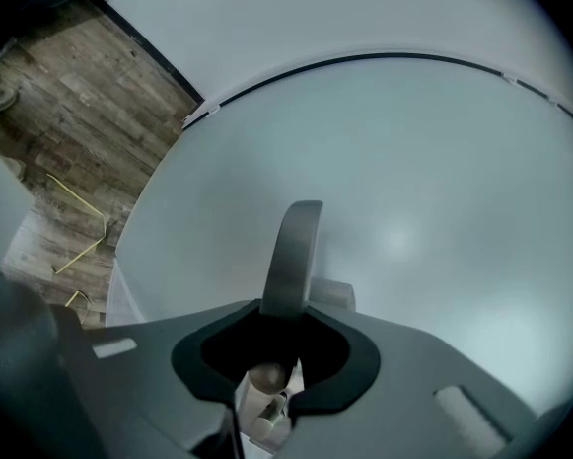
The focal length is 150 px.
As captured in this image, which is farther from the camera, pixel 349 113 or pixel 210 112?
pixel 210 112

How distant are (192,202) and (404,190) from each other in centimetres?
41.8

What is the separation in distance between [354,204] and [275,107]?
15.15 inches

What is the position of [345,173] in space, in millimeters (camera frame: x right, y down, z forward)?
(80, -76, 188)

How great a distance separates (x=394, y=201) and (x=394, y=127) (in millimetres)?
142

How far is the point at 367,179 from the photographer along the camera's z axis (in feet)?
0.56

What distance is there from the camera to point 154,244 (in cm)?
35.2

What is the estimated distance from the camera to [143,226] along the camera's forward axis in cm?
44.6

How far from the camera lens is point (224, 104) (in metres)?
0.60

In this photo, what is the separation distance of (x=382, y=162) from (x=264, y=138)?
25.0 cm

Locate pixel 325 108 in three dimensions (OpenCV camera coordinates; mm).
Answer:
(86, -258, 262)

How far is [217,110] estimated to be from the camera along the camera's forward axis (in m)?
0.62

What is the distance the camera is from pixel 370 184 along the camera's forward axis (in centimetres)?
16.8

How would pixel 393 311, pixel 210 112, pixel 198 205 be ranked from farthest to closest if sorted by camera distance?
pixel 210 112, pixel 198 205, pixel 393 311

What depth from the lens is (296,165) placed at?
231 millimetres

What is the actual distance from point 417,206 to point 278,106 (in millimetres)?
419

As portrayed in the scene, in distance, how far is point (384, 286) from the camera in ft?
0.41

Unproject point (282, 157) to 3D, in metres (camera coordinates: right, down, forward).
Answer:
(-0.006, -0.130, 0.253)

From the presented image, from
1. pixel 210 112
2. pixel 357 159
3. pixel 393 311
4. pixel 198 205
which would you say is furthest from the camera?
pixel 210 112

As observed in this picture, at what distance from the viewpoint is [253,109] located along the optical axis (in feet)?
1.36

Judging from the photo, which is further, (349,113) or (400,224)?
(349,113)

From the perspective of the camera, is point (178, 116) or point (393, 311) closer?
point (393, 311)

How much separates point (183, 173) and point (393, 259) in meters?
0.60
